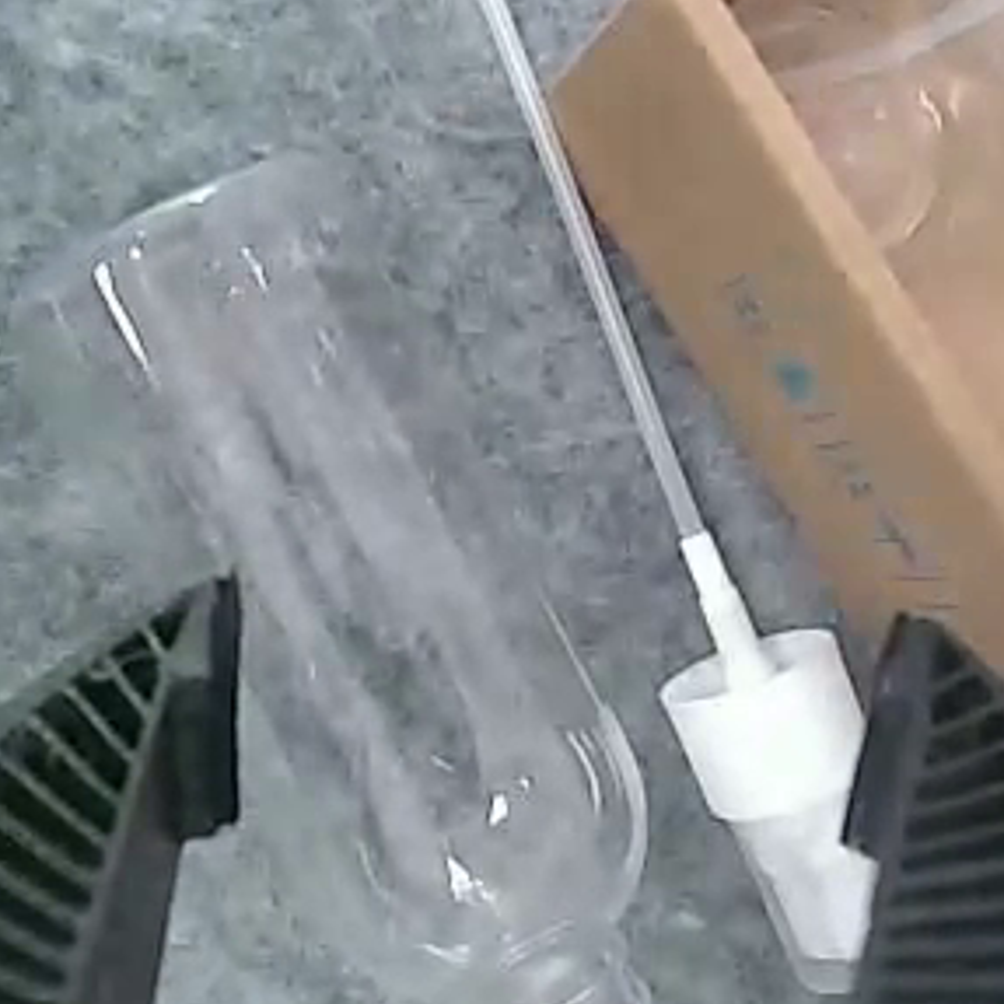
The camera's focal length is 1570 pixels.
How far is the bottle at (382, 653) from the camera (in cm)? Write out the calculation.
Physical size ≈ 4.3 cm
Edge pixels: (259, 714), (529, 581)
Size in the image = √((529 − 259)² + (714 − 581)²) = 301 px
Depth = focal length × physical size ÷ size in the image = 1570 × 4.3 ÷ 301 = 22.4 cm
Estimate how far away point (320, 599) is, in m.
0.222
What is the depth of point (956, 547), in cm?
18.9
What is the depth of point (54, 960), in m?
0.093
